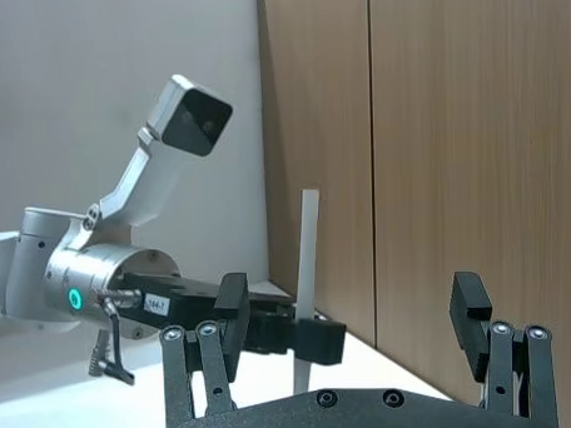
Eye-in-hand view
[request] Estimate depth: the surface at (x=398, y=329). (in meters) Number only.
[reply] 0.643
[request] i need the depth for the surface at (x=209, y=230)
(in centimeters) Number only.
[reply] 93.0
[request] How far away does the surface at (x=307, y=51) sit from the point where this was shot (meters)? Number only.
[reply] 0.753
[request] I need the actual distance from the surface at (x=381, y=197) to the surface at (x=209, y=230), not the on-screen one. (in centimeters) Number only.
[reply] 39.9
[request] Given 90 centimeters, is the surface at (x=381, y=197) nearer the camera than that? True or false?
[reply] true
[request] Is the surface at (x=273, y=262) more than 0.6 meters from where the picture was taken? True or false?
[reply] true
